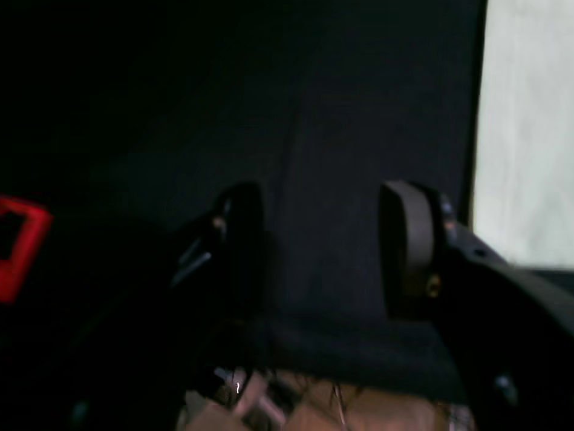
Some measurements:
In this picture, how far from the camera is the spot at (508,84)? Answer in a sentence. The spot at (508,84) has a depth from the camera of 16.9 centimeters.
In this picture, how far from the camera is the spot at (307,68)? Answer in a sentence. The spot at (307,68) has a depth from the camera of 19.8 centimeters.
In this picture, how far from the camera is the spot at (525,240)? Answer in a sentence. The spot at (525,240) has a depth from the camera of 14.9 centimeters.
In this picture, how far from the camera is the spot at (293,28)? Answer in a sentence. The spot at (293,28) has a depth from the camera of 20.8 centimeters.
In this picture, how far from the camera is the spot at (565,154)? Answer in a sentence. The spot at (565,154) has a depth from the camera of 15.3 centimeters.
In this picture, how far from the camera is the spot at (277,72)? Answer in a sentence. The spot at (277,72) has a depth from the camera of 20.2 centimeters.
